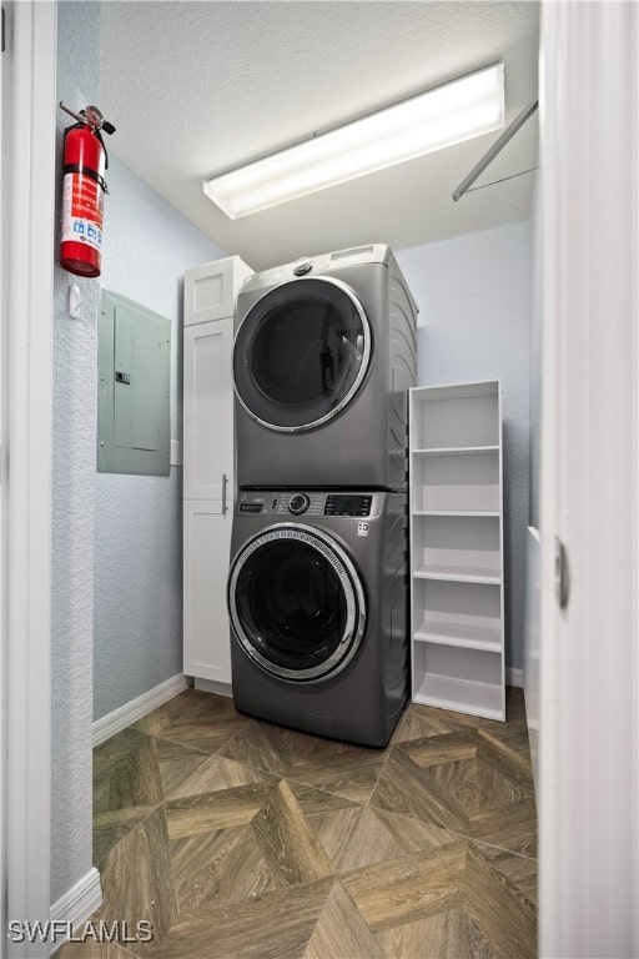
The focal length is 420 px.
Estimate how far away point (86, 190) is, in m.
0.916
